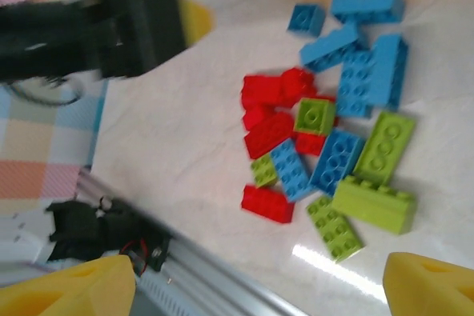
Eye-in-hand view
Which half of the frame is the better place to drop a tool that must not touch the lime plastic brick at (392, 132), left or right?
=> left
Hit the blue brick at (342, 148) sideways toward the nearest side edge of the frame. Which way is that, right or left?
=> right
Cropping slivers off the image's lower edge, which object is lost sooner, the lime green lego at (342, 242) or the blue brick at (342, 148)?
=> the lime green lego
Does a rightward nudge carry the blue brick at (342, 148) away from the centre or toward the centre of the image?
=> away from the centre
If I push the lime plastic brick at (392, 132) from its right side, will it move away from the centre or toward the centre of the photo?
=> toward the centre
